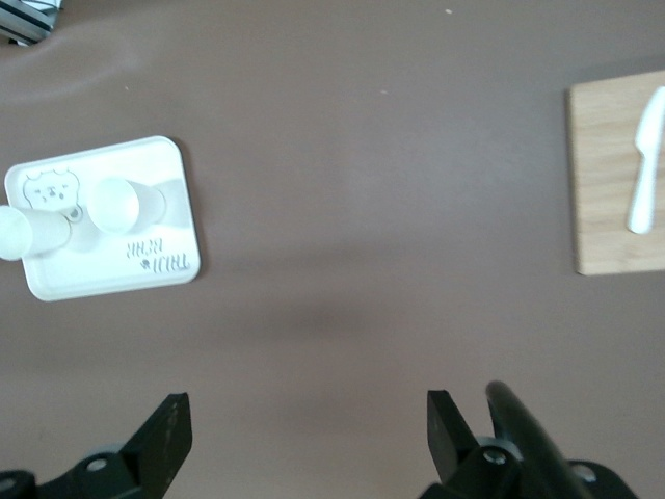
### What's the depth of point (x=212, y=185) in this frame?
59.3 centimeters.

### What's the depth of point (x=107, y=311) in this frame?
64.6 centimeters.

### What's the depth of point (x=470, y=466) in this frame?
10.0 centimeters.

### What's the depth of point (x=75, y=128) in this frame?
61.8 centimeters.

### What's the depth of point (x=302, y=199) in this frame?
57.3 centimeters.

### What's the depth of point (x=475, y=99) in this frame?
52.2 centimeters.

